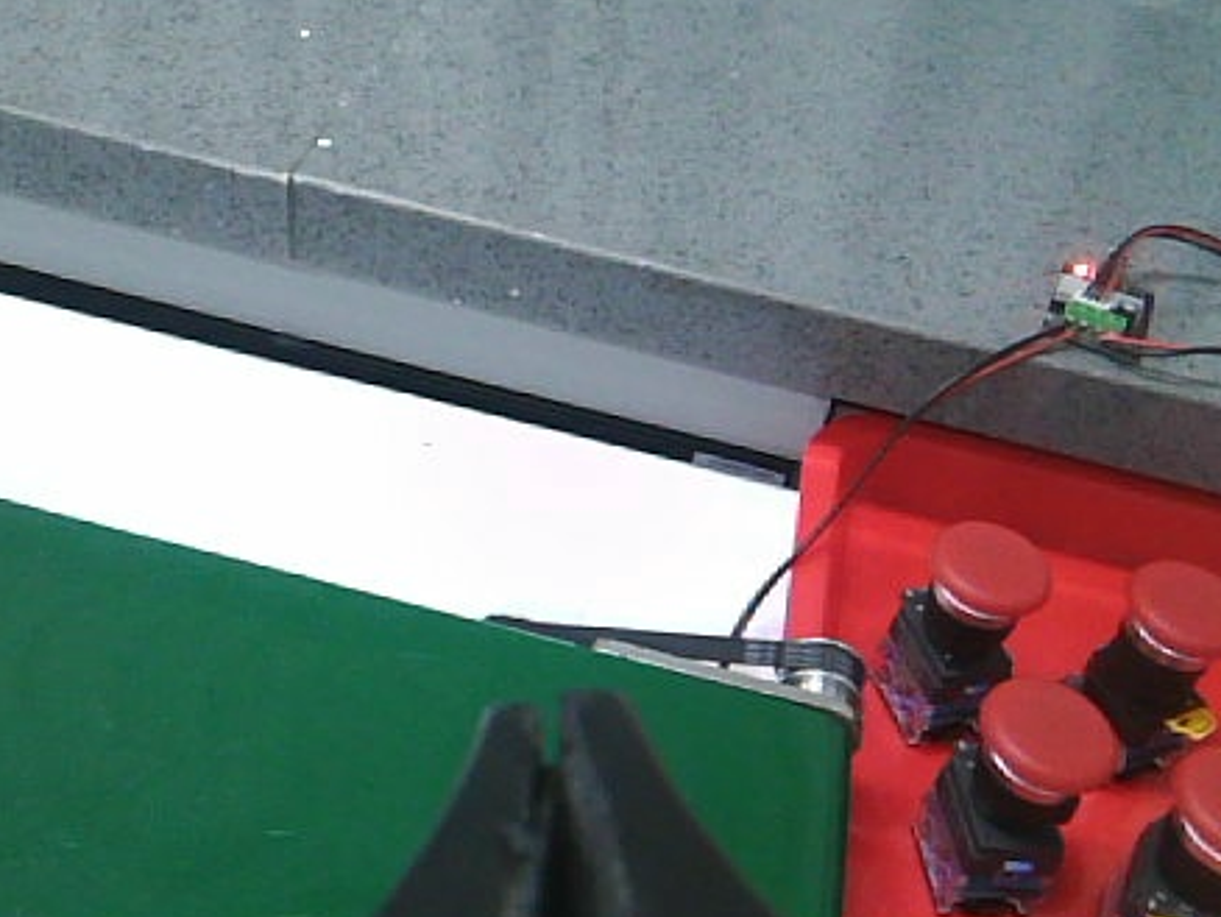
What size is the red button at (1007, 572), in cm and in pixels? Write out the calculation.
Real span ≈ 3.6 cm
Endpoints: (932, 572), (1049, 572)
Span in the image = 1049 - 932 = 117 px
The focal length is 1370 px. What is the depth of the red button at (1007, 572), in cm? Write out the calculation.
Depth = focal length × real span / span in the image = 1370 × 3.6 / 117 = 42.2 cm
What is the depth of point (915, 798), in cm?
45.2
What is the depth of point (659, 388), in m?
0.549
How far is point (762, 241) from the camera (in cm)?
52.2
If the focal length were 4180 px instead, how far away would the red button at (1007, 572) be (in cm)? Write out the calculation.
Depth = focal length × real span / span in the image = 4180 × 3.6 / 117 = 128.6 cm
